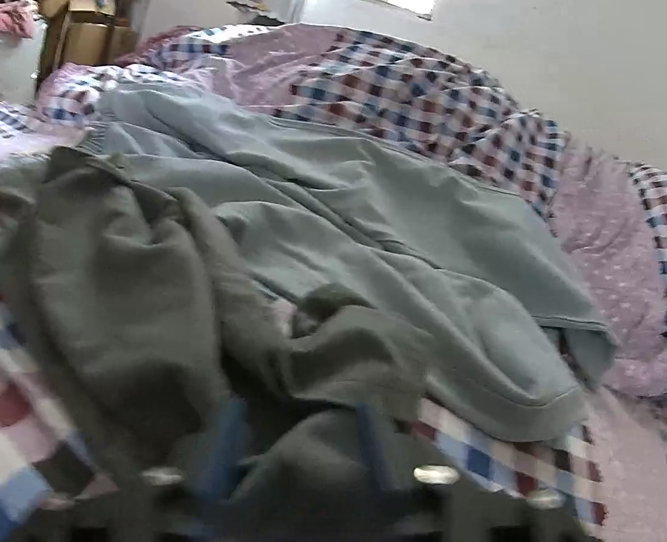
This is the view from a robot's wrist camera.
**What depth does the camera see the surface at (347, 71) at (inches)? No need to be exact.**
It's 26 in away.

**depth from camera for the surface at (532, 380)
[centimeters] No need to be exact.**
25 cm, roughly.

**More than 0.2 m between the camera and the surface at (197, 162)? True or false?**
true

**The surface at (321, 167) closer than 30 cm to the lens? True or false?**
false

